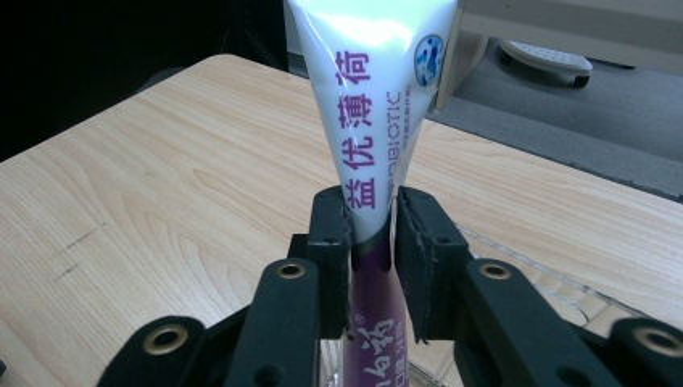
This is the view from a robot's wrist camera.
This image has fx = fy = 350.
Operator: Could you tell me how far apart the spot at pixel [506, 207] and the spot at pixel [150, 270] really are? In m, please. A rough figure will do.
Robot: 0.27 m
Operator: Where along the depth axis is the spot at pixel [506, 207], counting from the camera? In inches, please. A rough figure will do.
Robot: 11 in
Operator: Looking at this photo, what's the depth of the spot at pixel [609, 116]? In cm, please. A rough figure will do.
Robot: 138 cm
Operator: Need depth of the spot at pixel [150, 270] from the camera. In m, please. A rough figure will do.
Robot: 0.24 m
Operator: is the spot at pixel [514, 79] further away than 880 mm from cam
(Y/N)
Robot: Y
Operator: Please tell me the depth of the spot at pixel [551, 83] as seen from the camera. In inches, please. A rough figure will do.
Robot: 62 in
